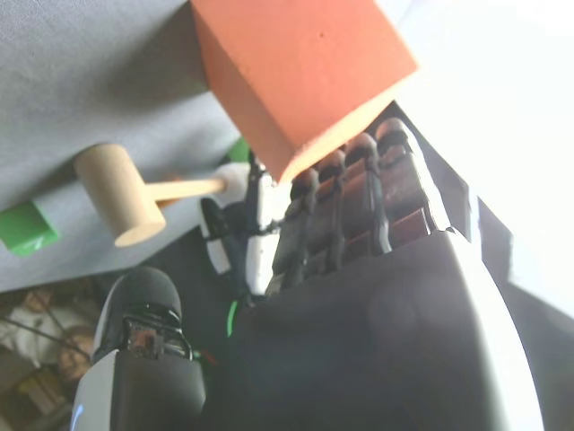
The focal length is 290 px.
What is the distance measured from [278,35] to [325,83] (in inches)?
1.52

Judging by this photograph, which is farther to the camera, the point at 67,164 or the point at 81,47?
the point at 67,164

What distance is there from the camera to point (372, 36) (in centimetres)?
17.9

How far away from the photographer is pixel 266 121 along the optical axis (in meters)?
0.175

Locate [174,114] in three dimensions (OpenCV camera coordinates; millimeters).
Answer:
(-115, -100, 256)

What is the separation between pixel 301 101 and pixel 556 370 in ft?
4.150

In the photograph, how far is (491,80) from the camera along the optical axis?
45.0 cm

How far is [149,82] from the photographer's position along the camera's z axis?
202 mm

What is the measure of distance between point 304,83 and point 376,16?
0.213ft

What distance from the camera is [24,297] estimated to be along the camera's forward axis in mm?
1096

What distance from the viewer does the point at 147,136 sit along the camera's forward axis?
0.259m

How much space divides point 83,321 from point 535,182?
143.2cm

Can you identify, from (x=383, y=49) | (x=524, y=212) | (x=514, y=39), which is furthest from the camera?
(x=524, y=212)

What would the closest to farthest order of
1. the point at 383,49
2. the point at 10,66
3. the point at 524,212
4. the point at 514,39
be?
the point at 10,66 < the point at 383,49 < the point at 514,39 < the point at 524,212

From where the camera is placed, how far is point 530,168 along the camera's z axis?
19.34 inches

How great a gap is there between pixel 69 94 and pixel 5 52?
4.2 centimetres

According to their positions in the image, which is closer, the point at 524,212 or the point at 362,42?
the point at 362,42

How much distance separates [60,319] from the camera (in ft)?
3.581

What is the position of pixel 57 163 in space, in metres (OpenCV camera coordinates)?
(-0.183, -0.048, 0.214)

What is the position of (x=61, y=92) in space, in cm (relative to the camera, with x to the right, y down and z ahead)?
(-13.9, -7.8, 16.4)

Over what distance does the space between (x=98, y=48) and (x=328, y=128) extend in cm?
13.2

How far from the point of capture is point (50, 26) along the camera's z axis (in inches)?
5.16

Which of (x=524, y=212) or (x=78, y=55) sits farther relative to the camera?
(x=524, y=212)
